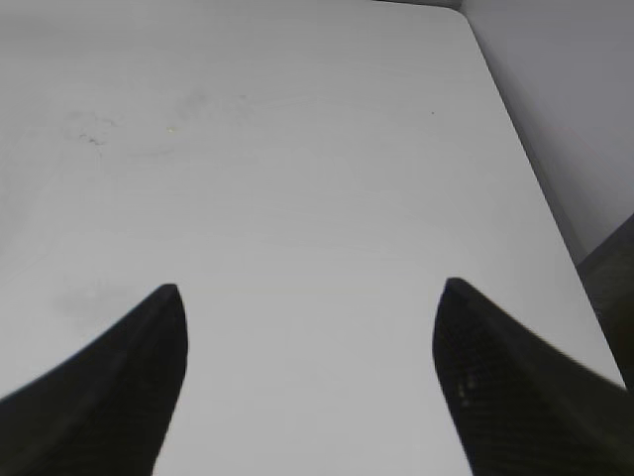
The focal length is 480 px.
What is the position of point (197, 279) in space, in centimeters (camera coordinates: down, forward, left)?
(4.3, 35.5, 8.9)

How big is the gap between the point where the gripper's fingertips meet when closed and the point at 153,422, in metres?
0.042

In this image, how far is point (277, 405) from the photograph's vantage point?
12.09 inches

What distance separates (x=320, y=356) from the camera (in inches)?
12.99

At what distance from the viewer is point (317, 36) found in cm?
56.9

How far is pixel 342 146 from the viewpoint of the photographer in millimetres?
460

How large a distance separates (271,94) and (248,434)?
325mm

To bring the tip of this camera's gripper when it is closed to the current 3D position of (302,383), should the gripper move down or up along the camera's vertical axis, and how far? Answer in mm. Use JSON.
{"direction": "down", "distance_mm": 81}

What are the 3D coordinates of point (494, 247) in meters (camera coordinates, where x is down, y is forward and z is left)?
(0.023, 0.405, -0.146)

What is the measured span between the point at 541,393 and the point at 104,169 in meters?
0.402

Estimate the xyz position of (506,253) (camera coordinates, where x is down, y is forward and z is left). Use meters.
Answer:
(0.028, 0.403, -0.155)

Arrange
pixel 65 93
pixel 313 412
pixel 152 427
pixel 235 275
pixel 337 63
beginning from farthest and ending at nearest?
1. pixel 337 63
2. pixel 65 93
3. pixel 235 275
4. pixel 313 412
5. pixel 152 427

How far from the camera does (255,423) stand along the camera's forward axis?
0.980 feet

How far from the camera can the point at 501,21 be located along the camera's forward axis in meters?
0.584

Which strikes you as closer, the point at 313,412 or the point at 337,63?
the point at 313,412

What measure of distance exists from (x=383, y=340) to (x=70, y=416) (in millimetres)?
292

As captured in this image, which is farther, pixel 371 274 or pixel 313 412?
pixel 371 274

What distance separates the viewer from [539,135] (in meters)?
0.520

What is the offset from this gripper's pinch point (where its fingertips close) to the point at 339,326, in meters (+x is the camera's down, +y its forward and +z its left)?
(0.050, 0.224, -0.015)

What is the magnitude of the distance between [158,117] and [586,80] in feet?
1.321

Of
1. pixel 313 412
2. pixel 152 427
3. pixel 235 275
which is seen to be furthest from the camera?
pixel 235 275

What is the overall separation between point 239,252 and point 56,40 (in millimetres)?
326

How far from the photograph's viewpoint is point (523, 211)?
434 mm

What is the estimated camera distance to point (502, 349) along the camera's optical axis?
0.087 meters

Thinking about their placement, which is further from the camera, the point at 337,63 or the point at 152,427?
the point at 337,63

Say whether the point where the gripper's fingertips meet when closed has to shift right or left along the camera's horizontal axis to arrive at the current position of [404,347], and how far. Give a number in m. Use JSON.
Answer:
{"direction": "right", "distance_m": 0.061}

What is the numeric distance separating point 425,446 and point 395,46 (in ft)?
1.447
